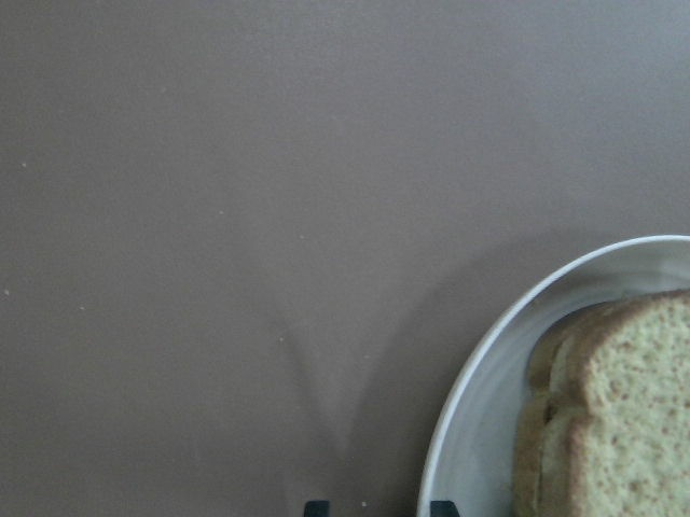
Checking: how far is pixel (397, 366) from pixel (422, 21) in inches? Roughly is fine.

5

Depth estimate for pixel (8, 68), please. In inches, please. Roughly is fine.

6

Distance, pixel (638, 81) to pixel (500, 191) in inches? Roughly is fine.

3

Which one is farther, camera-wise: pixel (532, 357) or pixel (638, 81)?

pixel (638, 81)

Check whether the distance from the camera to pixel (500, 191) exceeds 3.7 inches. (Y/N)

Y

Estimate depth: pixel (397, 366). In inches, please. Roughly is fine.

7

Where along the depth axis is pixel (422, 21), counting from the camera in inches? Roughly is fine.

8

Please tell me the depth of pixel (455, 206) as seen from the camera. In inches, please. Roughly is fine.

7

